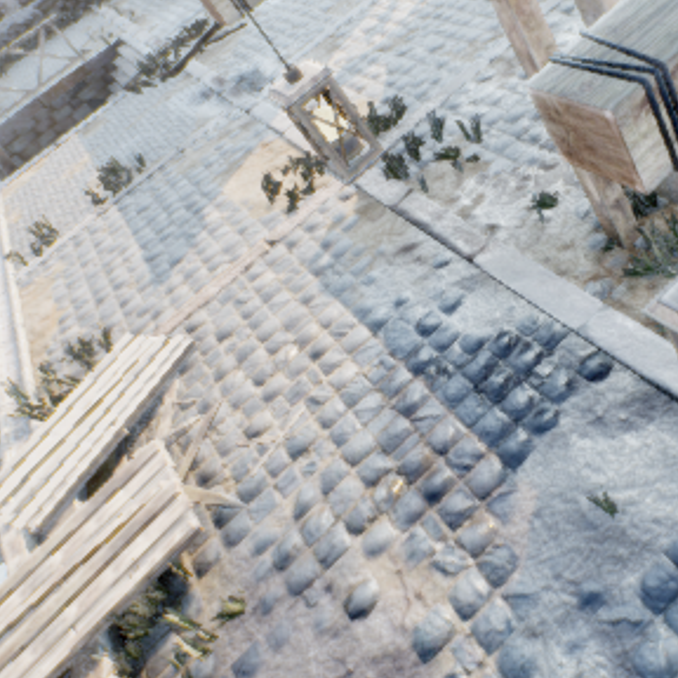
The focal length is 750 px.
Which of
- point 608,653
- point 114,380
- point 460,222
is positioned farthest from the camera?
point 114,380

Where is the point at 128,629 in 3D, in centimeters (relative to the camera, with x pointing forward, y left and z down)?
(560, 131, 190)

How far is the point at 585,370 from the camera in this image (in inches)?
184

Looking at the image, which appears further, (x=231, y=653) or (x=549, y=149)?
(x=549, y=149)

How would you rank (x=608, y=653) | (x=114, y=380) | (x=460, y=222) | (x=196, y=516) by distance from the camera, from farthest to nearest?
1. (x=114, y=380)
2. (x=460, y=222)
3. (x=196, y=516)
4. (x=608, y=653)

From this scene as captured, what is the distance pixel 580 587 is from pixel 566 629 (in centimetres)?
22

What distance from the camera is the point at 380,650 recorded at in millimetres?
4378

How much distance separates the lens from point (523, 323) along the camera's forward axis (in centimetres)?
525

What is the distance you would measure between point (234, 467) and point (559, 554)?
113 inches

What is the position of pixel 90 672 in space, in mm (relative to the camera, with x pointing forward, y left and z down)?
(5428, 1482, 2077)

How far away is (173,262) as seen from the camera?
9156 mm

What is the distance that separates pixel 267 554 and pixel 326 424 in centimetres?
99

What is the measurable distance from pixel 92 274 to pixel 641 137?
31.7ft

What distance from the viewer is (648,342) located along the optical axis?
4422 mm

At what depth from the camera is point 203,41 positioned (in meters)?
14.5

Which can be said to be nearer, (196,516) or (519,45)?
(519,45)

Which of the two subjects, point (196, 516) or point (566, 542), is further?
point (196, 516)

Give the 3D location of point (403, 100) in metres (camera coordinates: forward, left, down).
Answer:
(8.62, -0.78, -2.80)

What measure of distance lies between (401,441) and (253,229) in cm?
406

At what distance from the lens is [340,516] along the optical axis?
5.18m

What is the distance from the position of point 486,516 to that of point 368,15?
8.91 metres

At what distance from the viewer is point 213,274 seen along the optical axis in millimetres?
8422

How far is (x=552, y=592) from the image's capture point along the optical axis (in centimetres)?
394
